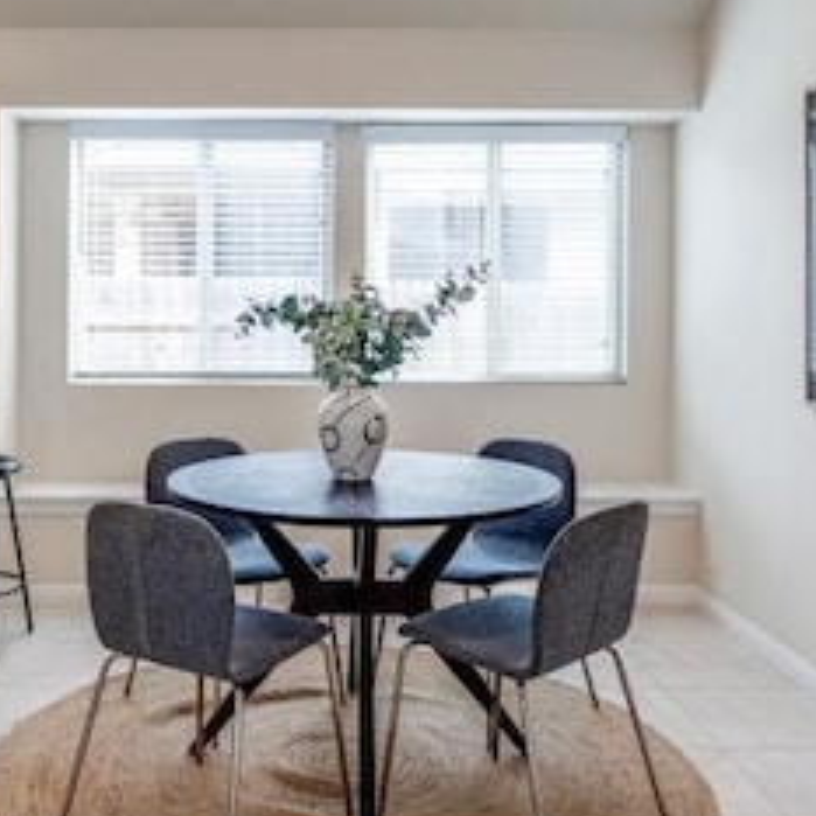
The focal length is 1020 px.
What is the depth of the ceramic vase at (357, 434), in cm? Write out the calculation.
Opposite edges: (352, 385), (352, 484)
Physical size ≈ 27.4 cm
Size in the image = 484 - 385 = 99 px
Depth = focal length · physical size / size in the image = 1020 · 27.4 / 99 = 282.3 cm
